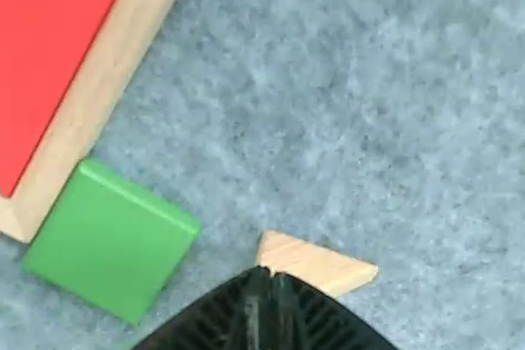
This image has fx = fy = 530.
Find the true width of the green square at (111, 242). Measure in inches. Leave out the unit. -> 1.4
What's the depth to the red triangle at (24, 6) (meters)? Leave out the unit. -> 0.120
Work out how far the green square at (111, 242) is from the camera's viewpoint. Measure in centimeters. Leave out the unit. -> 14.0
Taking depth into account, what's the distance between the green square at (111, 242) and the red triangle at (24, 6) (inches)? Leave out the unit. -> 2.4
